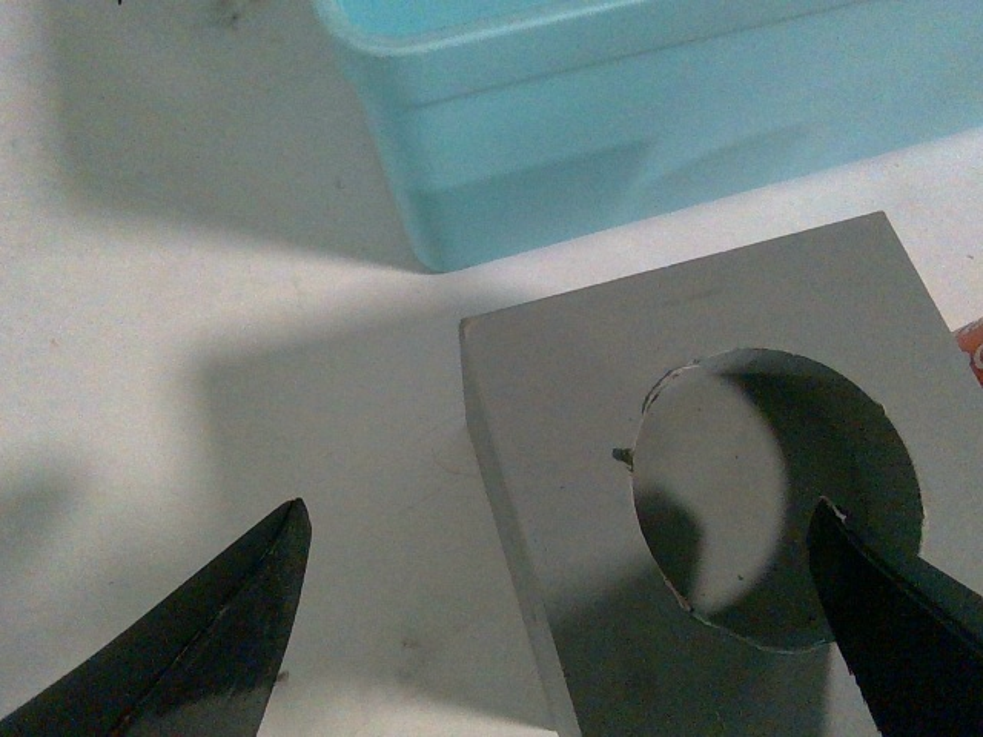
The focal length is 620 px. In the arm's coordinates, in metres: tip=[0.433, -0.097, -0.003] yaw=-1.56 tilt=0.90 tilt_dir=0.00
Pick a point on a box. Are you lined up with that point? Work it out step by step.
Box: pixel (533, 123)
Spot straight below the gripper: (544, 506)
Error right in the image ≈ -0.001 m
Error up in the image ≈ 0.083 m
Image right, in the arm's axes = (cos(yaw), sin(yaw)) = (cos(-1.56), sin(-1.56)) = (0.011, -1.000)
Image up, in the arm's axes = (-sin(yaw), cos(yaw)) = (1.000, 0.011)
Move = error right * image right + error up * image up = -0.001 * (0.011, -1.000) + 0.083 * (1.000, 0.011) = (0.083, 0.002) m
New position = tip + move = (0.433, -0.097) + (0.083, 0.002) = (0.516, -0.095) m
Distance to move = sqrt(0.083^2 + 0.002^2) = 0.083 m
Lined up (within 0.02 m)? 0.083 >= 0.02, so no
